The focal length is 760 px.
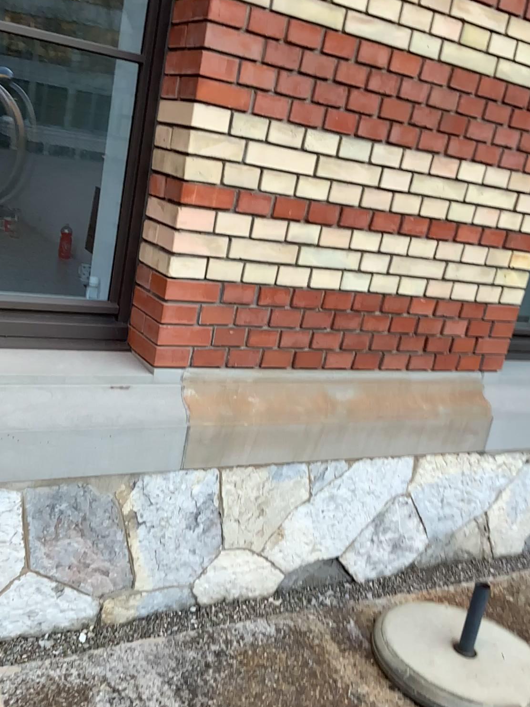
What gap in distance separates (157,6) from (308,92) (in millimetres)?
507

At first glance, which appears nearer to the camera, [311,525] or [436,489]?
[311,525]

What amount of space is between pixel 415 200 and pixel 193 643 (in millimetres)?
1641

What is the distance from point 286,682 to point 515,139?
6.60 feet

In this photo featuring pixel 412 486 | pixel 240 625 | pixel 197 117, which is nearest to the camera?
pixel 197 117

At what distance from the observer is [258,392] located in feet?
8.21

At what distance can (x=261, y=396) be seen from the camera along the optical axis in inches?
98.6

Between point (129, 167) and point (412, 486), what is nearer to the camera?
point (129, 167)

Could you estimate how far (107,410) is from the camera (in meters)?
2.19

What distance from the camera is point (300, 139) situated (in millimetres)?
2312

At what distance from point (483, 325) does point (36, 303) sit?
171cm

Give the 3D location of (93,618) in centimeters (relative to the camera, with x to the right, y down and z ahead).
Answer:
(-54, 83, 237)

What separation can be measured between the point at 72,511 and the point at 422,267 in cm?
147

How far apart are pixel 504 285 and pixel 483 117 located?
690mm

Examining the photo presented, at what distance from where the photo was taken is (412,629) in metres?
2.66

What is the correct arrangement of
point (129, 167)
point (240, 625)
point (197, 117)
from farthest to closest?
1. point (240, 625)
2. point (129, 167)
3. point (197, 117)

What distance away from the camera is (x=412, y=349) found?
2.84m

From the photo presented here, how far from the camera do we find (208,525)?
2492 mm

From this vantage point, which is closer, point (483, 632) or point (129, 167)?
point (129, 167)

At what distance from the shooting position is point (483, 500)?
321 centimetres

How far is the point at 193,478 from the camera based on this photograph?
2.40 metres

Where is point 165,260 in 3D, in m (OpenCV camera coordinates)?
(-0.30, -0.28, 2.30)

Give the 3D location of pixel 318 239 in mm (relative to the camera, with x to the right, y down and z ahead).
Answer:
(174, -370, 2465)
